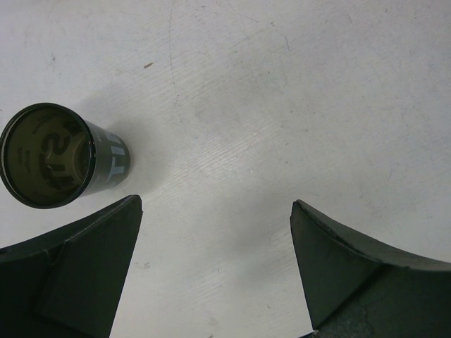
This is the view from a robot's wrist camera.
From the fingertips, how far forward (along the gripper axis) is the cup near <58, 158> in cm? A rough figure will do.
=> approximately 11cm
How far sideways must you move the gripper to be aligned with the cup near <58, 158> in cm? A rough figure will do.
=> left 17cm
